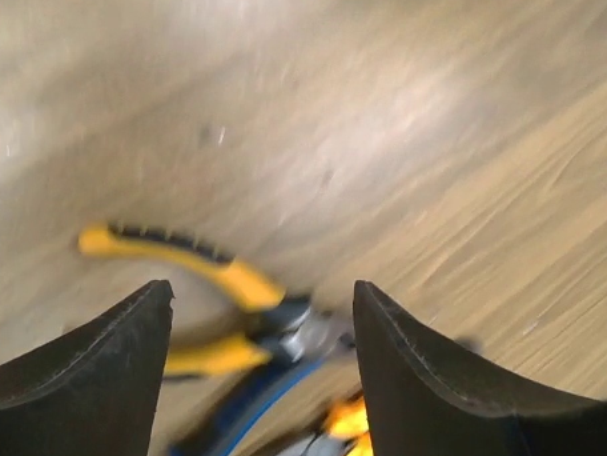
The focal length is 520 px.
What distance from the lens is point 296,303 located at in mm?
222

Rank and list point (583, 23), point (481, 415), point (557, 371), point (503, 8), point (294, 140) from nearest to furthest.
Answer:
point (481, 415) < point (294, 140) < point (503, 8) < point (583, 23) < point (557, 371)

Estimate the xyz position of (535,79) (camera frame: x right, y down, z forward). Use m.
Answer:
(0.122, -0.078, 0.277)

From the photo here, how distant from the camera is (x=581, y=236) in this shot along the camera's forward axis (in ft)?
1.038

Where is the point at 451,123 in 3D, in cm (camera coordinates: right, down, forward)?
(7.4, -5.2, 26.2)

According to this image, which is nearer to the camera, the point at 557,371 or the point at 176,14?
the point at 176,14

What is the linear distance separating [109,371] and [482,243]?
23.3 cm

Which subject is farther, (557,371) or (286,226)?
(557,371)

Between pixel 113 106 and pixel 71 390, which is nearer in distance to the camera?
pixel 71 390

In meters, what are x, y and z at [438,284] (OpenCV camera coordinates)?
(0.072, 0.030, 0.280)

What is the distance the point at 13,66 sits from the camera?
7.11 inches

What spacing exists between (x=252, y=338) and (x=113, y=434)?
0.121 m

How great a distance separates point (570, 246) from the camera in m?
0.314

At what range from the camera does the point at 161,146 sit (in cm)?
20.7

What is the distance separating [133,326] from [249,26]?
5.69 inches

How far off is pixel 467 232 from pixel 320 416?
12.3 cm

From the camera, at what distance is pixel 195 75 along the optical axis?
0.207 metres

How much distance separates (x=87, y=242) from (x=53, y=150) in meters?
0.037

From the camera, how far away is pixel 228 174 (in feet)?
0.725

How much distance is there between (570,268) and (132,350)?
28.7cm

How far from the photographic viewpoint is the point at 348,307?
0.853 ft

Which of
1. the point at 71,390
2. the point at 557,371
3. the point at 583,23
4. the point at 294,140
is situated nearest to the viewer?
the point at 71,390

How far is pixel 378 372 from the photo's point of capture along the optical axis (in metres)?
0.109
